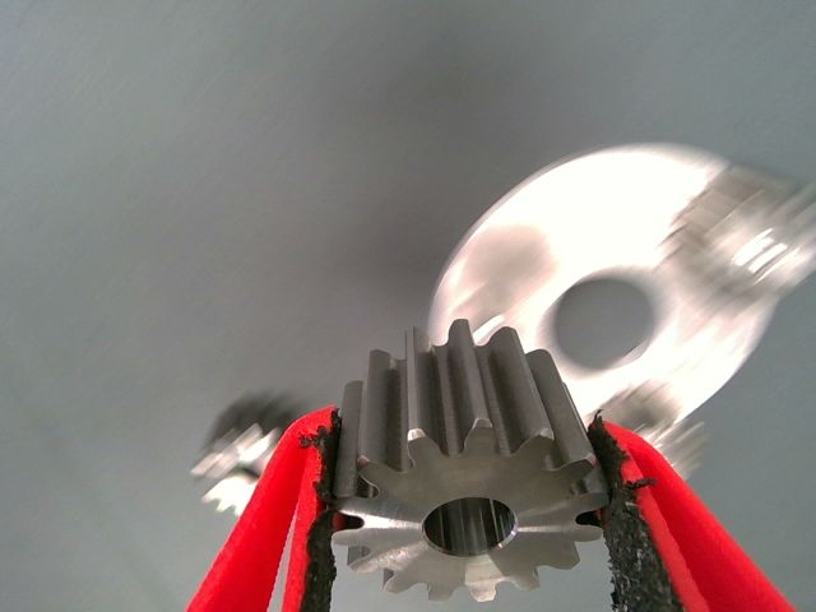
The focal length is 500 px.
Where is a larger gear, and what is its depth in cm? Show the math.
Location: (468, 478)
Endpoints: (338, 458), (596, 463)
Apparent size = sqrt((596 - 338)^2 + (463 - 458)^2) = 258 px
Physical size ≈ 4.1 cm
Distance = focal length * physical size / apparent size = 500 * 4.1 / 258 = 7.9 cm
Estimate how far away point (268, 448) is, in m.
0.226
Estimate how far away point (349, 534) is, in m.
0.082
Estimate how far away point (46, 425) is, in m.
0.211
